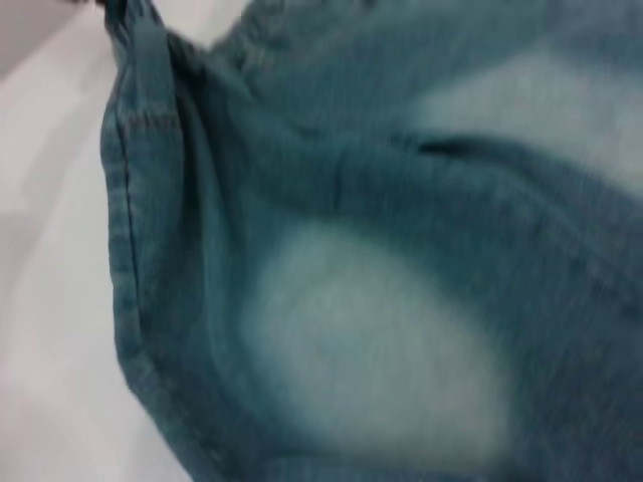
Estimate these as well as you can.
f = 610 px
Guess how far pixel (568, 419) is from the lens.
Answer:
24.4 cm
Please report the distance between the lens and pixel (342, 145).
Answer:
37.9 cm
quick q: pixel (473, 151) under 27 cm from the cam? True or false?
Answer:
false
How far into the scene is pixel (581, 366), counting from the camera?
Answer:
25.4 cm
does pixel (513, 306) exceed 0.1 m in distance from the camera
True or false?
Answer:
true
